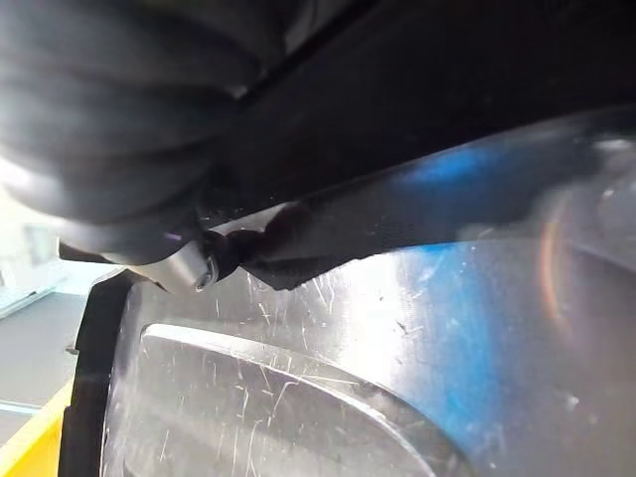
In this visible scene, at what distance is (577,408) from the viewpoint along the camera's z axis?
0.064 metres

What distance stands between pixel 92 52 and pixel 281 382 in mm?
107

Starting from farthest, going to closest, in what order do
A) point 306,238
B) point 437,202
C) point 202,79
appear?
point 306,238
point 437,202
point 202,79

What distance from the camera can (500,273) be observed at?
0.075 metres

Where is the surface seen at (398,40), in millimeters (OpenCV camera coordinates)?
(20, -44, 64)

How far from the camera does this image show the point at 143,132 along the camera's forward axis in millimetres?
62

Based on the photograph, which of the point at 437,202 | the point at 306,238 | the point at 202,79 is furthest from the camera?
the point at 306,238

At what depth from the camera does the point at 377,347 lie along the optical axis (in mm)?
94

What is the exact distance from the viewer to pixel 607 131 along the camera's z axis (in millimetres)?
64

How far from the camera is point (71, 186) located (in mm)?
64

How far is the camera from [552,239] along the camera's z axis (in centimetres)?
6.9

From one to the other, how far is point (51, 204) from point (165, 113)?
32mm

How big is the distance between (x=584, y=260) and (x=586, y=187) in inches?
0.62

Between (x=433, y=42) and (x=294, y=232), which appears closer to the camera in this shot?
(x=433, y=42)

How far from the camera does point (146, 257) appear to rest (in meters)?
0.093

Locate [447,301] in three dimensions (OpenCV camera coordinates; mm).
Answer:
(38, 12, 82)

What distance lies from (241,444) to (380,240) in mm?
100

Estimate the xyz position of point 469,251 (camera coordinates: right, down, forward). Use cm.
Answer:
(4.2, -0.1, 7.9)

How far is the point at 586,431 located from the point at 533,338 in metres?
0.020

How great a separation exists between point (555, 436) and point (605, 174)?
56 millimetres

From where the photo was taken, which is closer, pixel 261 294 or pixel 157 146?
pixel 157 146

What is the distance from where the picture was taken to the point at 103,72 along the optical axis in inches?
2.04
